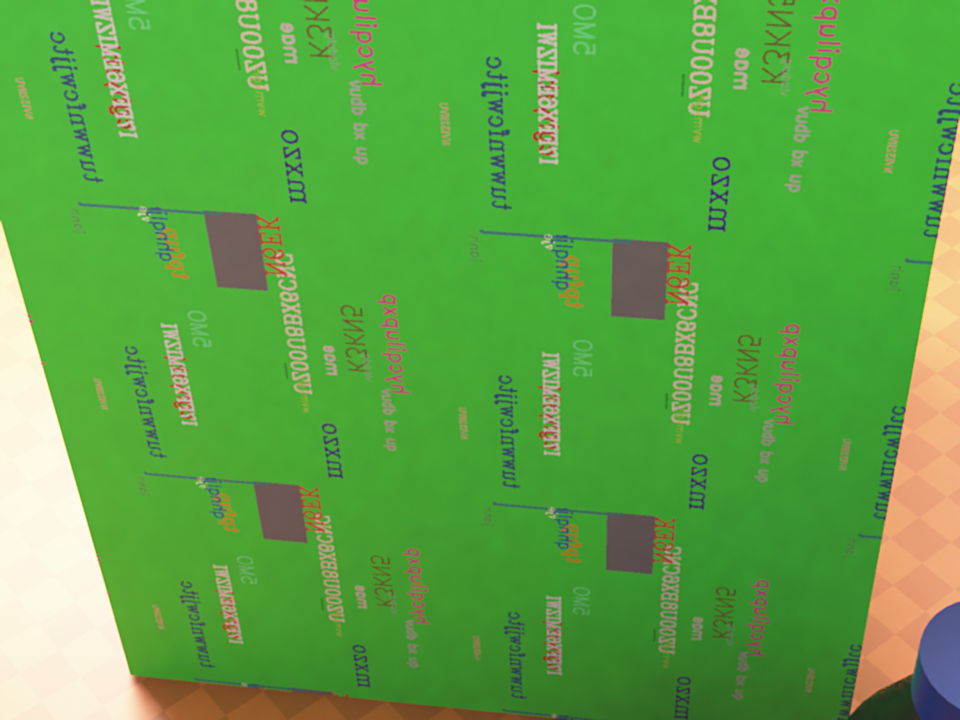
depth at the surface at x=591, y=544 = 0.474 meters.
the surface at x=573, y=483 camera range = 0.459 meters.
viewer distance to the surface at x=460, y=150 = 0.389 meters.
closest between the surface at x=297, y=662 and the surface at x=135, y=214 = The surface at x=135, y=214.
